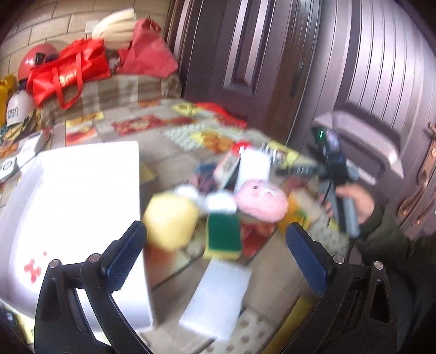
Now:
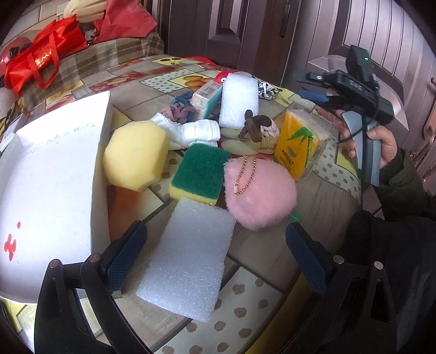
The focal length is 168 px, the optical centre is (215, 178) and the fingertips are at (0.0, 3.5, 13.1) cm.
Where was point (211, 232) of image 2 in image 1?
[234, 280]
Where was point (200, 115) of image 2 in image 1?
[220, 186]
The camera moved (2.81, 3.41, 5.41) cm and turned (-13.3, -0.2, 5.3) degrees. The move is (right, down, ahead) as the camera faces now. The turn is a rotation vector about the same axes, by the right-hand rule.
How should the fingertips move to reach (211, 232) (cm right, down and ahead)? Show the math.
In image 1: (234, 280)
Lens distortion: too large to triangulate
Depth by eye: about 11.9 cm
Right of the camera: about -0.3 cm
Down from the camera: about 4.0 cm
From the fingertips = (right, down, depth) - fingertips = (-0.3, 4.0, 11.9) - (0.0, 3.5, 13.1) = (-0.3, 0.5, -1.2) cm
Is that point where the fingertips would close? yes
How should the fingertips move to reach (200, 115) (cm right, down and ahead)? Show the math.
In image 1: (220, 186)
Lens distortion: too large to triangulate
Depth by eye: about 21.4 cm
Right of the camera: about -2.0 cm
Down from the camera: about -8.5 cm
From the fingertips = (right, down, depth) - fingertips = (-2.0, -8.5, 21.4) - (0.0, 3.5, 13.1) = (-2.0, -12.0, 8.3) cm
Is that point where the fingertips would close? no
